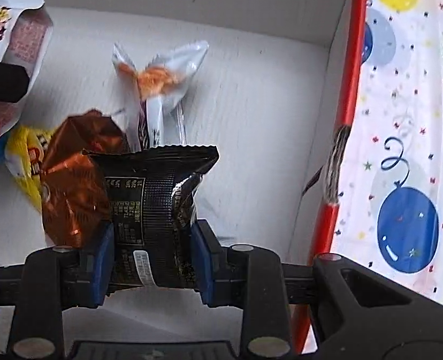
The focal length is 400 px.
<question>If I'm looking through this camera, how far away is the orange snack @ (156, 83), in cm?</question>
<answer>20.0 cm</answer>
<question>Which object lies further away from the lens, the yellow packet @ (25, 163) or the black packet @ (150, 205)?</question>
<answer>the yellow packet</answer>
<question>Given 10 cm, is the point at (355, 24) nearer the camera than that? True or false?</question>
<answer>false</answer>
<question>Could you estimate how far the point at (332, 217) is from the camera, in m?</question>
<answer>0.136 m</answer>
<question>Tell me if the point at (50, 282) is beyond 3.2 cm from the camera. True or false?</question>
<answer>true</answer>
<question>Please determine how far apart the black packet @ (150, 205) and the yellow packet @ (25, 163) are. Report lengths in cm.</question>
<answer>15.7 cm</answer>
